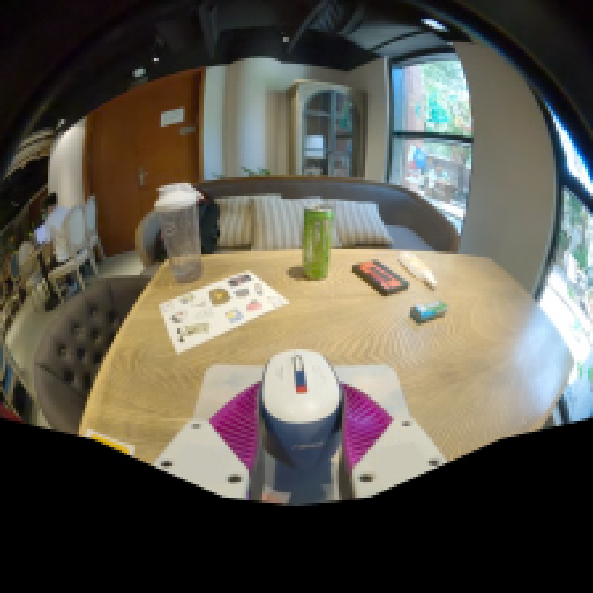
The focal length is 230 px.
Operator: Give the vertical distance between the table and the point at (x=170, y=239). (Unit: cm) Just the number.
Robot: 10.7
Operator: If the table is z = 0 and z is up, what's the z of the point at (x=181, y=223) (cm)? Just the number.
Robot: 13.7
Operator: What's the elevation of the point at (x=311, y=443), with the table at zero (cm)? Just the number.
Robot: 12.1
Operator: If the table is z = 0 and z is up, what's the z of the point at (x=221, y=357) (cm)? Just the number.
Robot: 0.0
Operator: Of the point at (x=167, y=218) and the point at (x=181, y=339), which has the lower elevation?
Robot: point at (x=181, y=339)
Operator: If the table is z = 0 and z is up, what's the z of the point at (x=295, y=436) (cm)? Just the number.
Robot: 12.8
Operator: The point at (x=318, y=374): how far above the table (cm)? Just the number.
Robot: 14.1
